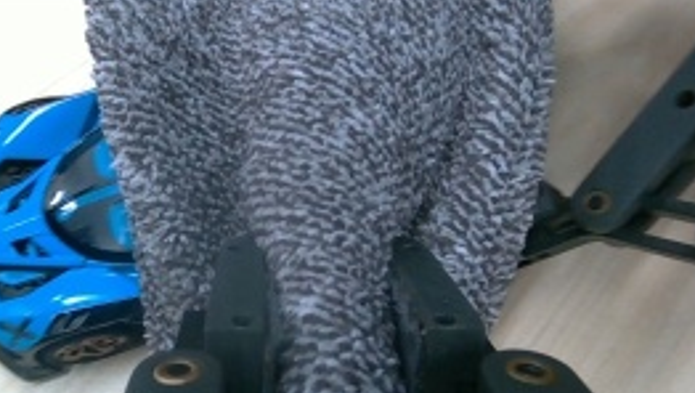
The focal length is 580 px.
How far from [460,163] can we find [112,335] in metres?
0.086

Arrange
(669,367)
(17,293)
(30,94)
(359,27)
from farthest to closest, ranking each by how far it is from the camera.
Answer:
(30,94) → (669,367) → (17,293) → (359,27)

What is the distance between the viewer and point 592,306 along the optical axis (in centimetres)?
15.8

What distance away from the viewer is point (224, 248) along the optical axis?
0.298 feet

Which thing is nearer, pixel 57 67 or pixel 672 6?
pixel 57 67

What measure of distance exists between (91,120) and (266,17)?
6.5cm

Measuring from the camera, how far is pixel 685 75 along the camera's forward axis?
0.116 meters

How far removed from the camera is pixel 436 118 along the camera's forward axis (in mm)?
101

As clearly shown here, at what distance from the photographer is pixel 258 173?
9.6cm

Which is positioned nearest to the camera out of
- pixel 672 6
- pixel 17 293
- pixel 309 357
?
pixel 309 357

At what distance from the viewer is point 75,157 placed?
0.138 meters

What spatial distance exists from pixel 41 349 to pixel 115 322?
1.8cm

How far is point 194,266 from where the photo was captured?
94 millimetres

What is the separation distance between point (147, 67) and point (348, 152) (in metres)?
0.042

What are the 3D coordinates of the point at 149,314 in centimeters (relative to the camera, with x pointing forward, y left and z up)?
(9.0, 3.3, -1.9)

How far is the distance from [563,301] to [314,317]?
0.097 m

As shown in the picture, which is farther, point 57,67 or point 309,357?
point 57,67

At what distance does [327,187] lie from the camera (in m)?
0.093

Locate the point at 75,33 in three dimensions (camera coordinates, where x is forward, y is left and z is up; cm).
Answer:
(18.6, 9.1, 5.5)

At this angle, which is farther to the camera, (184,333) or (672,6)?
(672,6)

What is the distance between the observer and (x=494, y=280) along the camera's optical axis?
10.1 cm

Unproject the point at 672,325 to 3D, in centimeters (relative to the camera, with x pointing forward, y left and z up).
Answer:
(15.8, -8.2, -3.3)
